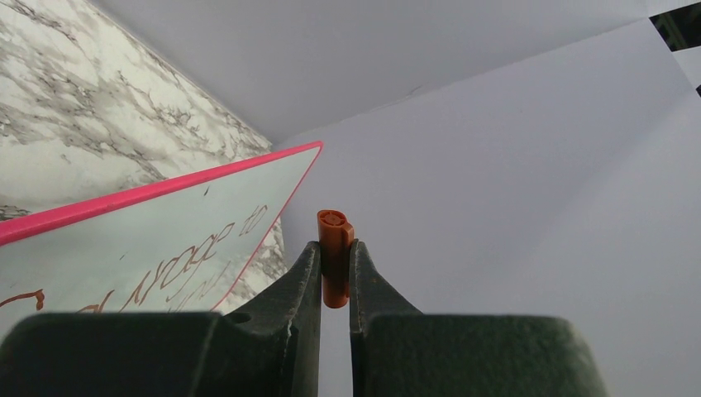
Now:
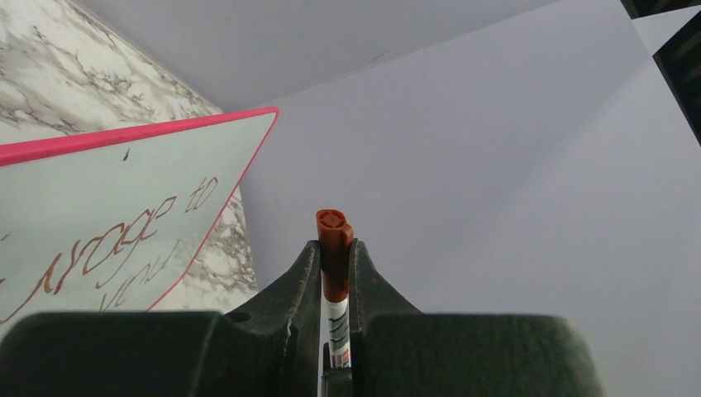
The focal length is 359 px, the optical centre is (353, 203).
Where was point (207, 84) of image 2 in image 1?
[254, 115]
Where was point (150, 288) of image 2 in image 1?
[202, 303]
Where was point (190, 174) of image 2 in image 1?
[248, 203]
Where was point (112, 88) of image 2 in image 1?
[174, 121]
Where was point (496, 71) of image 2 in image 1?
[531, 103]
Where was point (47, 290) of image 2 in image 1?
[135, 301]
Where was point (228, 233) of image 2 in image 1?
[268, 254]
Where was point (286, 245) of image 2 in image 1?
hidden
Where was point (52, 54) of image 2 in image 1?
[130, 93]
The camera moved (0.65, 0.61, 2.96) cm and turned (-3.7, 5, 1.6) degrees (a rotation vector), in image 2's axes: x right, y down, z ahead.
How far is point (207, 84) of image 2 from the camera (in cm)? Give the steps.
Match in image 1: (254, 115)
Lens distortion: small
Without the rotation = (254, 115) rotated by (3.7, -5, -1.6) degrees = (214, 90)
Parallax in x = 214 - 207 = 7 px, too small to triangulate
Depth ≈ 79.1 cm
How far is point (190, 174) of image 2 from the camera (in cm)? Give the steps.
Match in image 1: (248, 203)
Lens distortion: small
Without the rotation = (248, 203) rotated by (3.7, -5, -1.6) degrees = (212, 183)
Parallax in x = 212 - 190 = 22 px
Pixels from centre = 212 - 353 = -141 px
Depth = (focal length · move right - pixels from centre · move ahead) / parallax = (359 · 0.65 - (-141) · 2.96) / 22 = (233.35 - (-417.36)) / 22 = 650.71 / 22 = 29.6 cm
